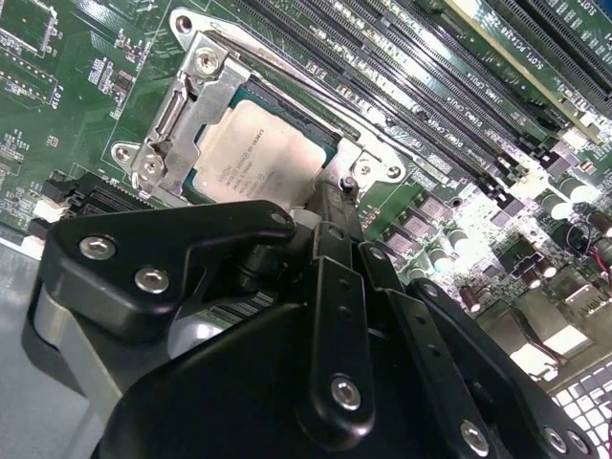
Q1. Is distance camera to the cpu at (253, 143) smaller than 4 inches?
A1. No

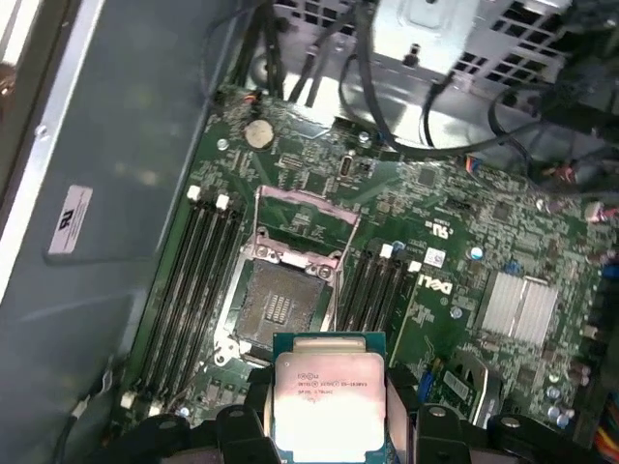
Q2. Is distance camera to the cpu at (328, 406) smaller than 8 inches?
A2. Yes

